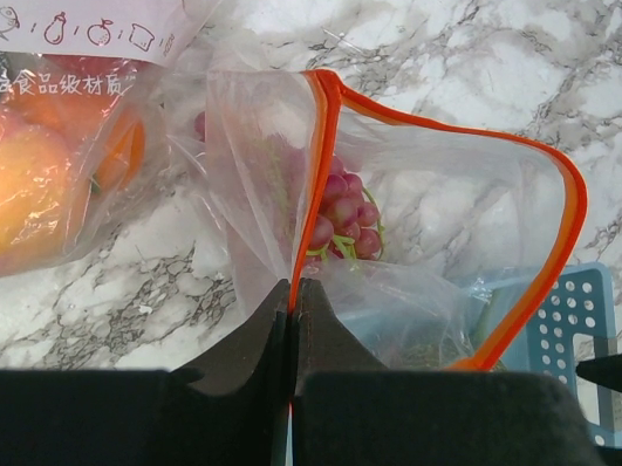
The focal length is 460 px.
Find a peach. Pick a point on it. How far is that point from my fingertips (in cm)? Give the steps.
Where the fingertips would meet: at (297, 289), depth ≈ 14.9 cm
Peach: at (14, 197), depth ≈ 19.9 cm
Forward = object depth - fingertip depth = 19.9 - 14.9 = 5.0 cm
Right of the fingertips ≈ -12.6 cm
Down from the fingertips ≈ -3.4 cm
Straight-line distance = √(forward² + right² + down²) = √(5.0² + (-12.6)² + (-3.4)²) = 14.0 cm
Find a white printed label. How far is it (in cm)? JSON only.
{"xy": [84, 0], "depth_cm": 19.4}
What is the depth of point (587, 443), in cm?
3.1
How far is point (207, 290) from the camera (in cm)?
33.6
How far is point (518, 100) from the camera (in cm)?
44.3
